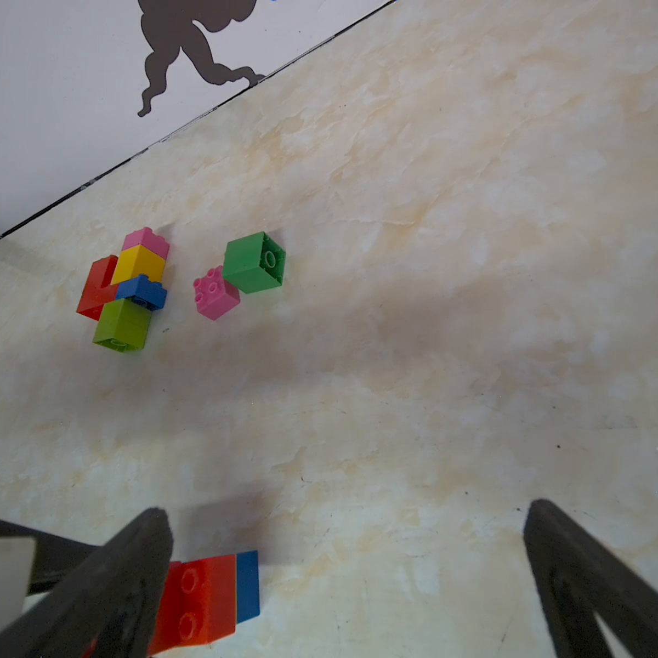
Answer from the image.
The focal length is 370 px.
Swiping the green brick at column 255, row 262 away from the gripper: left or right, from the camera's view?
Answer:
left
Would a rule saying the gripper must be to the right of the loose pink brick at column 216, row 293, in the camera's view, be satisfied?
Answer:
yes
